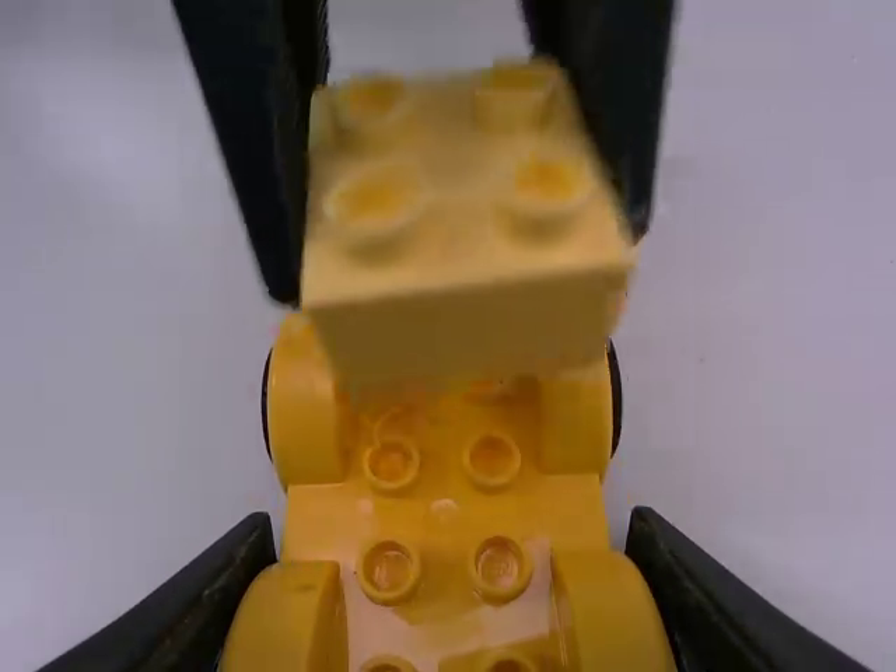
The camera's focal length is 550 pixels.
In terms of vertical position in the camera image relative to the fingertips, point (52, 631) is further down.
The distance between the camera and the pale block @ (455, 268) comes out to 5.5 cm.
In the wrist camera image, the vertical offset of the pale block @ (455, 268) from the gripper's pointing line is 5.6 cm up.
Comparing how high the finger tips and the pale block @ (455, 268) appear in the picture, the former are lower.
